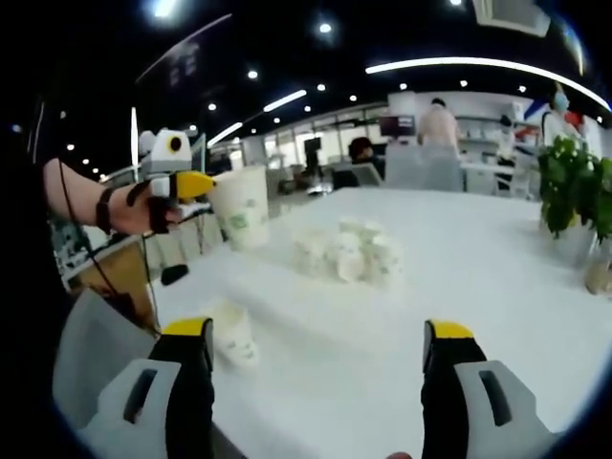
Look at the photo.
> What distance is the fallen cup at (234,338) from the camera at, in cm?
Depth: 19.4 cm.
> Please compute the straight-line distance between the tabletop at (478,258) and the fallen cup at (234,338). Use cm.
Roughly 48.1 cm in a straight line.
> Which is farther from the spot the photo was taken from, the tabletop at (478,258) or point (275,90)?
Point (275,90) is deeper.
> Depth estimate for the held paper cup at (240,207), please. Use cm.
Looks like 18.9 cm.
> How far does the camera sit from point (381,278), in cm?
Around 33.6 cm.
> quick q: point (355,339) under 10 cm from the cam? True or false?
false
